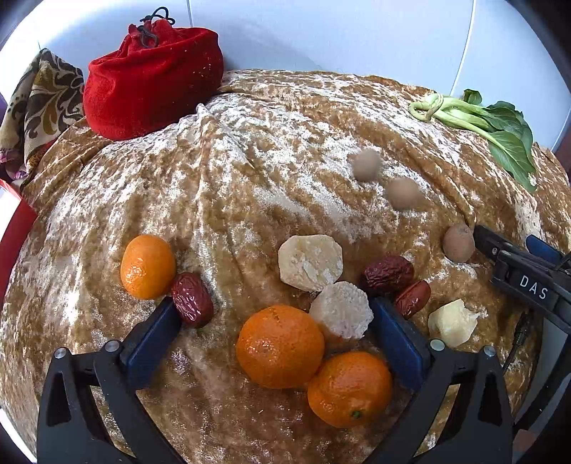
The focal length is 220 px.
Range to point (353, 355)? About 0.074 m.
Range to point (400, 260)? About 0.097 m.
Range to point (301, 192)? About 0.132 m.
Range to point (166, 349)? About 0.078 m.
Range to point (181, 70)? About 0.140 m.
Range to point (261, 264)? About 0.106 m.
